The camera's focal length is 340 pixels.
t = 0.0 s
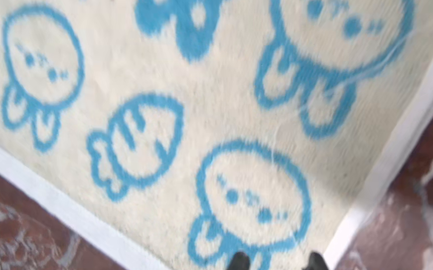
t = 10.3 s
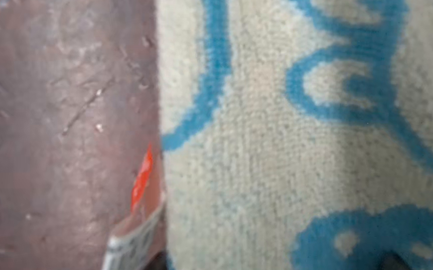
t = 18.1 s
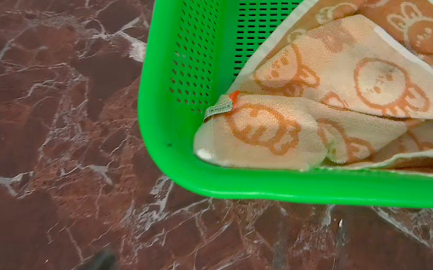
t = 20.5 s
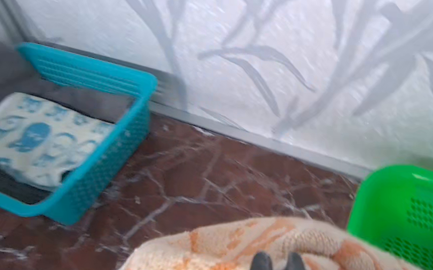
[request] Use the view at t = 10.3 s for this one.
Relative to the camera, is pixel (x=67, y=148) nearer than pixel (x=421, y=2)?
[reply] No.
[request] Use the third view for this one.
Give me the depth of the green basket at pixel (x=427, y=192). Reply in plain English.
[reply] Approximately 20.1 centimetres.
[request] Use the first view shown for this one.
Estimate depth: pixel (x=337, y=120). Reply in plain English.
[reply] Around 12.3 centimetres.
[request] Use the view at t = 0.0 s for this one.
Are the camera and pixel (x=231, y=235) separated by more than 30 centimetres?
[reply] No.
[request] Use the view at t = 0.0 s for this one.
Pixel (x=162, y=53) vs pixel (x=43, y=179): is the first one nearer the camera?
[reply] Yes.
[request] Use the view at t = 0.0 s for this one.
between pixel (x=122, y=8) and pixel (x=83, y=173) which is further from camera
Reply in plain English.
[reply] Pixel (x=83, y=173) sits farther back.
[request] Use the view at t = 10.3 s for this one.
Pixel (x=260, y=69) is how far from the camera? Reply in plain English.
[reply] Pixel (x=260, y=69) sits about 6.7 centimetres away.
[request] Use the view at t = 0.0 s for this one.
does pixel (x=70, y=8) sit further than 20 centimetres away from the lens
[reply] No.
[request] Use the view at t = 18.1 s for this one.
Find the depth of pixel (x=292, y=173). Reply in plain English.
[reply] About 22.6 centimetres from the camera.
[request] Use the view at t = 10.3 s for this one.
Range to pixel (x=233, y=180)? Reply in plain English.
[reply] I'd say 7.1 centimetres.
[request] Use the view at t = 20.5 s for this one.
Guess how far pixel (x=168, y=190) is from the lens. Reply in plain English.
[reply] I'd estimate 59.1 centimetres.
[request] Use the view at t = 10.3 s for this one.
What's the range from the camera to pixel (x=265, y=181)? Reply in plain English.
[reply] The depth is 7.1 centimetres.
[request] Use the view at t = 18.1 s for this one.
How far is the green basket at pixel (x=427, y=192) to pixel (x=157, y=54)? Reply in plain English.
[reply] Roughly 20.4 centimetres in a straight line.
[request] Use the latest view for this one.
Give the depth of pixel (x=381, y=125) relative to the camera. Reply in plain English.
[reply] Roughly 48.9 centimetres.
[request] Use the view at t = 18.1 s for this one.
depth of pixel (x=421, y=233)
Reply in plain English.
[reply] It's 28.1 centimetres away.
